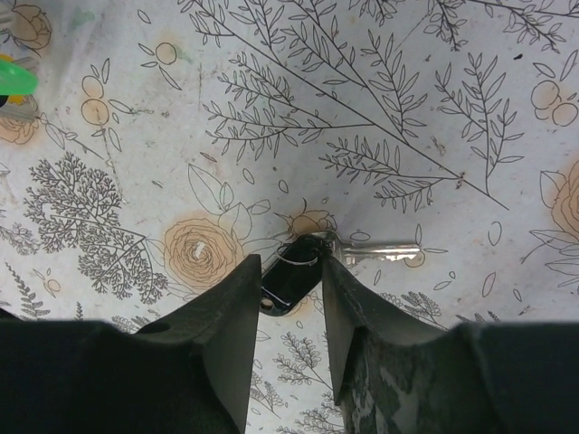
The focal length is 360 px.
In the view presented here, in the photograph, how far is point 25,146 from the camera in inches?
6.28

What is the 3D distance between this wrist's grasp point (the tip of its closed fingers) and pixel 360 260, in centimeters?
3.2

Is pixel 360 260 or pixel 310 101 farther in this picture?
pixel 360 260

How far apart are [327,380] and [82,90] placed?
0.179 m

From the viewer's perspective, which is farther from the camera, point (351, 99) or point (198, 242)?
point (198, 242)

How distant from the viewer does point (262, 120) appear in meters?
0.140

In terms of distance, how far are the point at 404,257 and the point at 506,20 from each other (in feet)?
0.306

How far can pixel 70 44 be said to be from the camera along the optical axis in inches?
5.49

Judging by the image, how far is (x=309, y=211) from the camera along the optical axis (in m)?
0.152

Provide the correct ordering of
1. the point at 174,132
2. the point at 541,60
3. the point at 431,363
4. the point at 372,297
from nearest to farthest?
the point at 431,363, the point at 372,297, the point at 541,60, the point at 174,132

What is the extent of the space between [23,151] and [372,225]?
0.530ft

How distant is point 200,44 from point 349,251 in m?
0.103

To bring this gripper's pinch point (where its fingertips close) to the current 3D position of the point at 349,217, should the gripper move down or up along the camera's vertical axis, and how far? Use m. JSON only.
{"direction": "up", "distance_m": 0.020}

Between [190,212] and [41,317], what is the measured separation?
121 mm

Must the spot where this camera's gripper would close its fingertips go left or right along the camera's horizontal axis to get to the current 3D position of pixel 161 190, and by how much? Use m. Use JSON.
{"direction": "left", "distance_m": 0.058}

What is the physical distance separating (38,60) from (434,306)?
0.655 feet

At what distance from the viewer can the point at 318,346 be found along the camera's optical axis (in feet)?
0.589

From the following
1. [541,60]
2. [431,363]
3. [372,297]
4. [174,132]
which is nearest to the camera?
[431,363]

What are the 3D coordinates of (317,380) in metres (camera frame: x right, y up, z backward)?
(0.013, -0.085, -0.188)

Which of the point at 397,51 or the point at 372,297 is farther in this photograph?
the point at 397,51

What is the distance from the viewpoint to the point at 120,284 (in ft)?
0.598

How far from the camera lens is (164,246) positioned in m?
0.169

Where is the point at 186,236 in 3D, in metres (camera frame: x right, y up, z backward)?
(-0.050, -0.007, -0.166)

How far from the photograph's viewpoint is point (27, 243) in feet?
0.593

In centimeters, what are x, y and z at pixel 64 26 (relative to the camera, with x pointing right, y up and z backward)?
(-8.9, 7.6, -13.7)

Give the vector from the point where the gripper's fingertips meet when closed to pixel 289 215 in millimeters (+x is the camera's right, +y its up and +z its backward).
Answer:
(-1, 21, -5)

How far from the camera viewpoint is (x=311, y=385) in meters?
0.190
